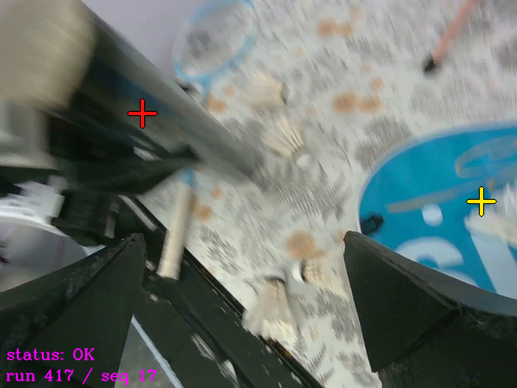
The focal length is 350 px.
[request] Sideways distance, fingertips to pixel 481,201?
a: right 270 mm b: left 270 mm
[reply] a
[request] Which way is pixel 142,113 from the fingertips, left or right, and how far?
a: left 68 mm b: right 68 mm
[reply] a
